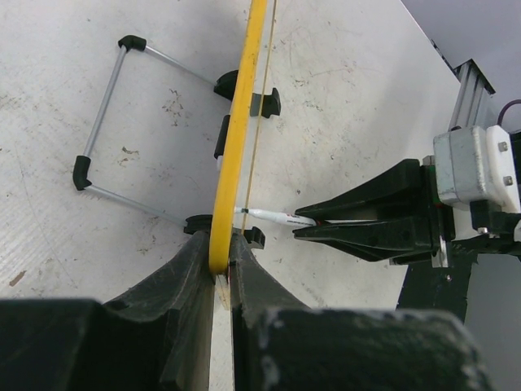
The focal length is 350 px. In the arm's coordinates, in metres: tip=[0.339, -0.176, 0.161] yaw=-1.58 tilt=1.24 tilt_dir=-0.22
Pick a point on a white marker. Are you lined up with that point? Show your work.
White marker: pixel (286, 219)
Spot straight below the gripper: (126, 270)
Error right in the picture ≈ 0.124 m
Error up in the picture ≈ 0.048 m
Picture right, in the arm's axes = (cos(yaw), sin(yaw)) = (cos(-1.58), sin(-1.58)) = (-0.009, -1.000)
Picture up, in the arm's axes = (-sin(yaw), cos(yaw)) = (1.000, -0.009)
Move = error right × picture right + error up × picture up = 0.124 × (-0.009, -1.000) + 0.048 × (1.000, -0.009) = (0.047, -0.124) m
Goal = tip + move = (0.339, -0.176) + (0.047, -0.124) = (0.386, -0.300) m
Distance to move = √(0.047² + (-0.124)²) = 0.133 m
Lined up (within 0.02 m)? 0.133 ≥ 0.02, so no
